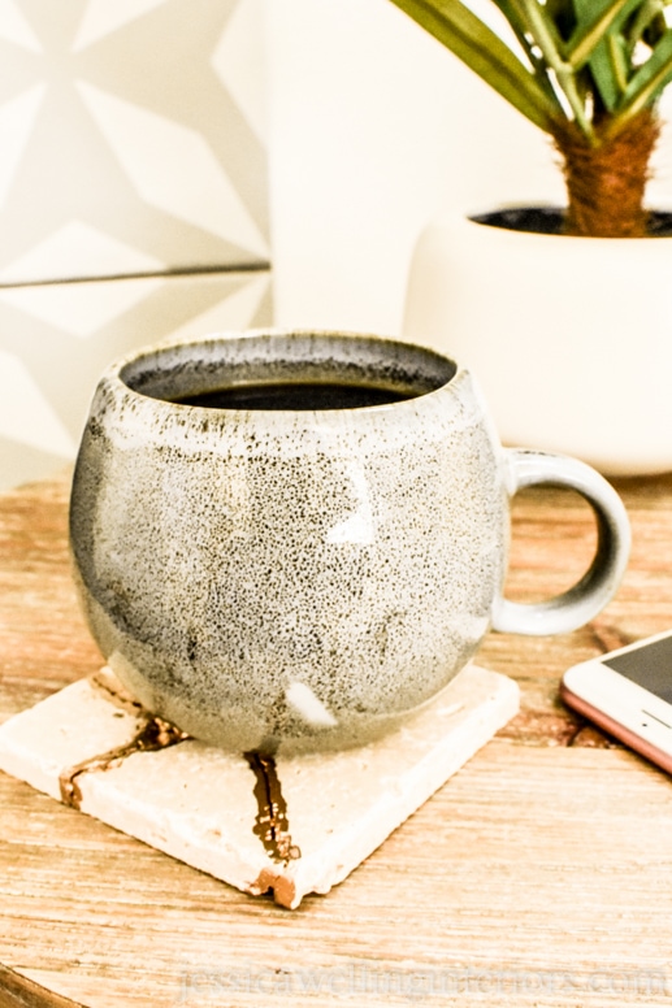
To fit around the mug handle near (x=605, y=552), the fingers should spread 0.03 metres.
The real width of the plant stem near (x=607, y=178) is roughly 0.03 metres.
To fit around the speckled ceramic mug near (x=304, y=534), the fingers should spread 0.12 metres.
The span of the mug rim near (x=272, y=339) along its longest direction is 0.08 metres.
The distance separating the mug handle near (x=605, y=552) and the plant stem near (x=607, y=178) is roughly 0.18 metres.
